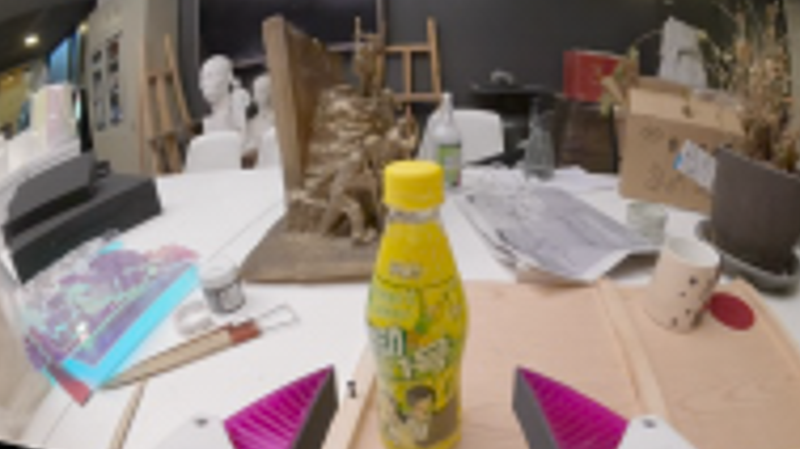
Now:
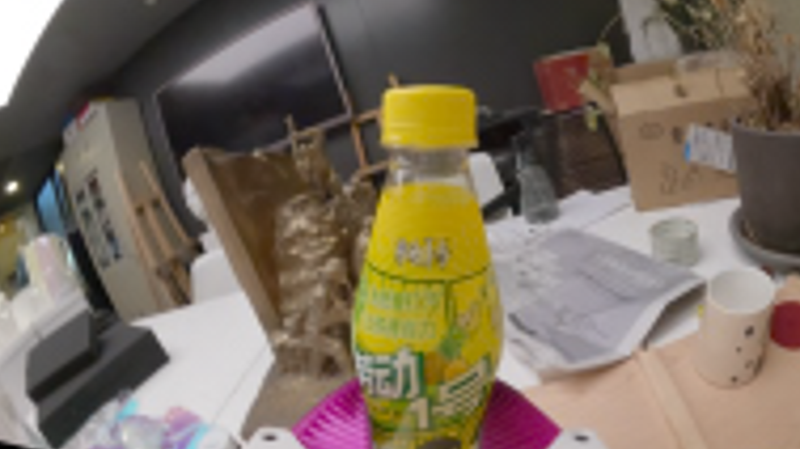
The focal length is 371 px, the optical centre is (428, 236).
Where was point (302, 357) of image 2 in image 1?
[313, 217]
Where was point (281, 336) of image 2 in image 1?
[299, 194]
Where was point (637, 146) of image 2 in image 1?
[636, 141]
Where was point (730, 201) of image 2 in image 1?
[702, 214]
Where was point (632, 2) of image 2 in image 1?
[675, 31]
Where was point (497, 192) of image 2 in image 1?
[497, 151]
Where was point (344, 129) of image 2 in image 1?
hidden
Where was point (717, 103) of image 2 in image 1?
[715, 132]
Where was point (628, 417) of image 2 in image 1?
[583, 321]
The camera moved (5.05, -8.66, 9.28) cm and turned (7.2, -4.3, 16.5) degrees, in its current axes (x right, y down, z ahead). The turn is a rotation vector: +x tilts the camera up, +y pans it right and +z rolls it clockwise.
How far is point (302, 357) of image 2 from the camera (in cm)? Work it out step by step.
Match in image 1: (313, 217)
Lens distortion: too large to triangulate
Estimated depth: about 50.1 cm
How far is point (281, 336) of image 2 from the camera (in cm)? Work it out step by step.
Match in image 1: (299, 194)
Lens distortion: too large to triangulate
Estimated depth: about 50.3 cm
